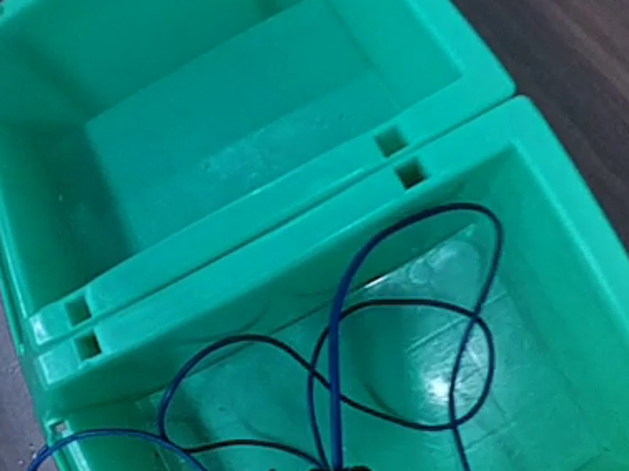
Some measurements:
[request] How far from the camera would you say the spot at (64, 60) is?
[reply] 0.196 m
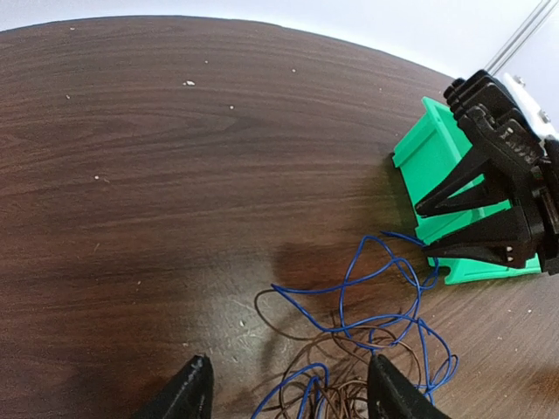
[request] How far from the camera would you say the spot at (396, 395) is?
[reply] 0.064 m
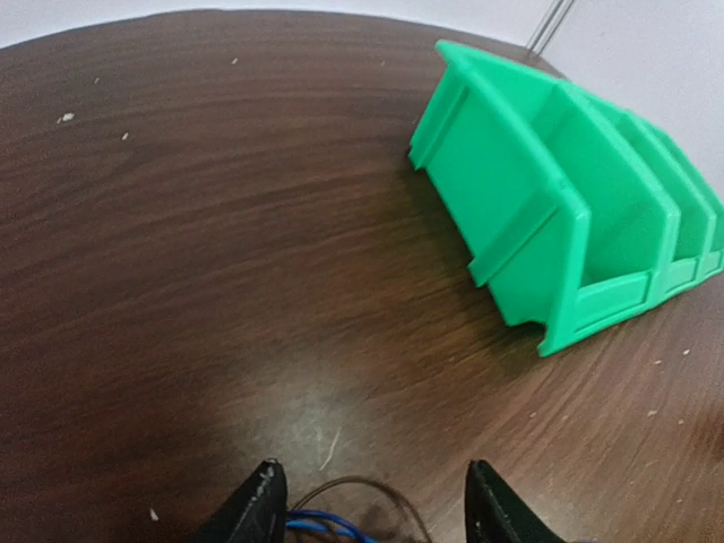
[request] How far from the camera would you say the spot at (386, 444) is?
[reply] 0.143 m
